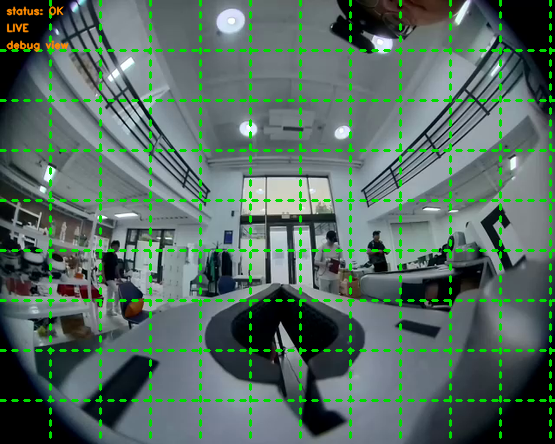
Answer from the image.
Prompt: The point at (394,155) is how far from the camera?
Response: 10.3 feet

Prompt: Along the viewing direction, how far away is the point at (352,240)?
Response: 14.1 feet

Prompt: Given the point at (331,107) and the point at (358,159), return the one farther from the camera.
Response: The point at (358,159)

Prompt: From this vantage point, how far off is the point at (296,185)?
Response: 17.1 feet

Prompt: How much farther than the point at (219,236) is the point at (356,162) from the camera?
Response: 2.6 feet

